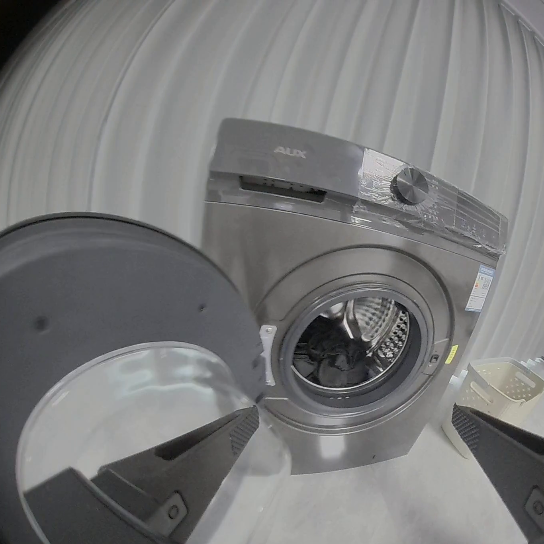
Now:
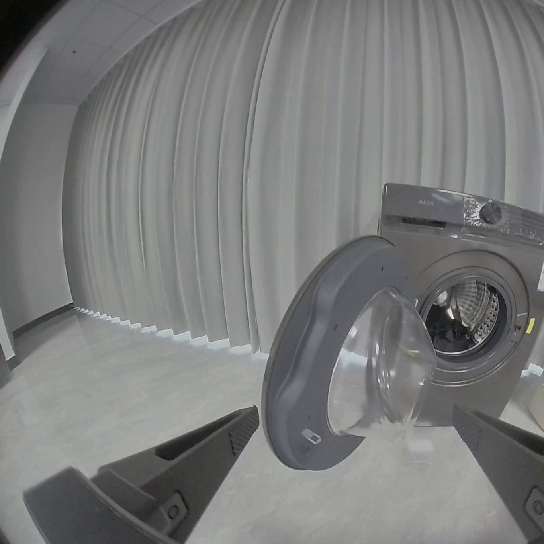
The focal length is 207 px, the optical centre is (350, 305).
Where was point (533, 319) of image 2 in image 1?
[456, 346]
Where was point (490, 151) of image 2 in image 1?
[419, 130]
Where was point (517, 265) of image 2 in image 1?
[442, 274]
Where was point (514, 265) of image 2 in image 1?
[437, 273]
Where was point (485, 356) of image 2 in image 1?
[387, 395]
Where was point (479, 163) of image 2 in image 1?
[402, 140]
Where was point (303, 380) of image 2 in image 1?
out of view
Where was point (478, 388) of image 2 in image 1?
[379, 430]
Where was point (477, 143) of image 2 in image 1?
[404, 117]
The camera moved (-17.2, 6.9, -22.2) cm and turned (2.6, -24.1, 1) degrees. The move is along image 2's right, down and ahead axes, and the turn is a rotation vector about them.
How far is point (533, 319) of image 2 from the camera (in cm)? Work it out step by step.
Match in image 1: (456, 346)
Lens distortion: too large to triangulate
Depth by eye ≈ 54.8 cm
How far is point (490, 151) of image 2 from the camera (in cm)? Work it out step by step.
Match in image 1: (419, 130)
Lens distortion: too large to triangulate
Depth by eye ≈ 73.0 cm
